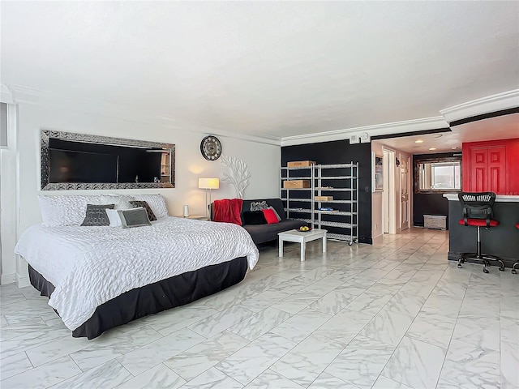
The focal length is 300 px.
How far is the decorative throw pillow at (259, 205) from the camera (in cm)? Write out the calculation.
Edge pixels: (250, 207), (268, 205)
Physical size ~ 38.4 cm
Size in pixels = sqrt((268 - 250)**2 + (207 - 205)**2) = 18 px
Distance = focal length * physical size / size in pixels = 300 * 38.4 / 18 = 640.0 cm
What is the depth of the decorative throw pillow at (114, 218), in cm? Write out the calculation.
Edge pixels: (111, 209), (116, 227)
Physical size ~ 23.4 cm
Size in pixels = sqrt((116 - 111)**2 + (227 - 209)**2) = 19 px
Distance = focal length * physical size / size in pixels = 300 * 23.4 / 19 = 369.5 cm
